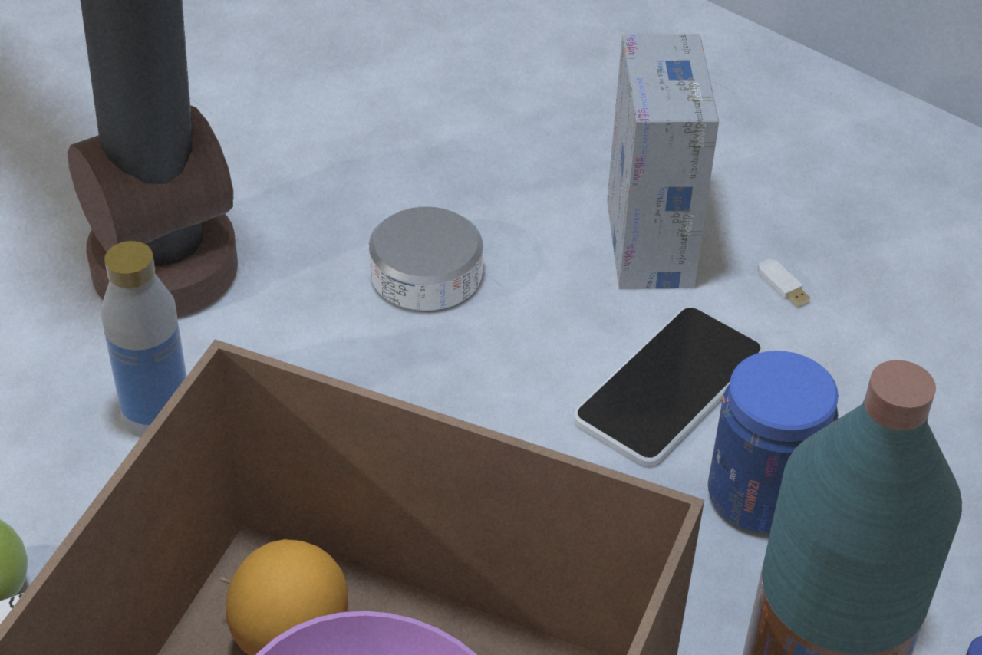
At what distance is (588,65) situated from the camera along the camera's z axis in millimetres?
1459

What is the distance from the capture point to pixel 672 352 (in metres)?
1.21

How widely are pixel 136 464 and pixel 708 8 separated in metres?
0.81

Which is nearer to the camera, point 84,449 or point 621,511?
point 621,511

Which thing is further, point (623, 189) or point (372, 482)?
point (623, 189)

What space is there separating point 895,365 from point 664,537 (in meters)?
0.20

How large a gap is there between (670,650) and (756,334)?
0.34 m

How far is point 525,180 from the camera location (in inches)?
53.10

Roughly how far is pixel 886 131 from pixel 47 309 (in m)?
0.70

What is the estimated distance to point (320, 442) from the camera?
998 millimetres

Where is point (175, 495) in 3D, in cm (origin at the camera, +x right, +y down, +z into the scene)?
(-18.4, 9.8, 97.9)

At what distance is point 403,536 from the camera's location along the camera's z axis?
103.0cm

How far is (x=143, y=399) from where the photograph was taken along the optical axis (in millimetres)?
1120

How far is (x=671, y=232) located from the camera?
122.2cm

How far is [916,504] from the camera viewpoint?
0.79 metres

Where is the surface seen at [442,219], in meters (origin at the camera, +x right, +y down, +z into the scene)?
(-0.037, -0.081, 1.261)

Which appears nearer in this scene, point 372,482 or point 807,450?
point 807,450

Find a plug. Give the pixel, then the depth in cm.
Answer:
[782, 281], 126.0 cm
